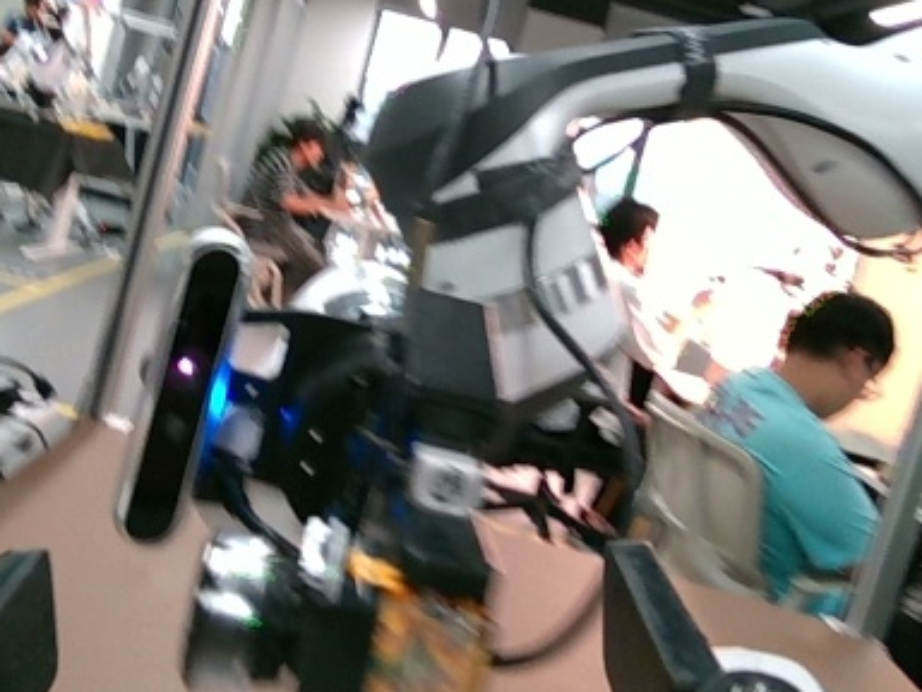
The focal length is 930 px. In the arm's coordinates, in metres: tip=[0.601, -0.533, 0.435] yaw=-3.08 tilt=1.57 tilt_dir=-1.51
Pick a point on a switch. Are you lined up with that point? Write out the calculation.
Switch: at (418, 654)
Spot straight below the gripper: below the picture
Error right in the picture ≈ 0.042 m
Error up in the picture ≈ 0.130 m
Picture right, in the arm's axes = (cos(yaw), sin(yaw)) = (cos(-3.08), sin(-3.08)) = (-0.998, -0.062)
Picture up, in the arm's axes = (-sin(yaw), cos(yaw)) = (0.062, -0.998)
Move = error right * picture right + error up * picture up = 0.042 * (-0.998, -0.062) + 0.130 * (0.062, -0.998) = (-0.034, -0.132) m
Goal = tip + move = (0.601, -0.533) + (-0.034, -0.132) = (0.567, -0.665) m
Distance to move = sqrt((-0.034)^2 + (-0.132)^2) = 0.136 m
Lined up (within 0.02 m)? 0.136 >= 0.02, so no
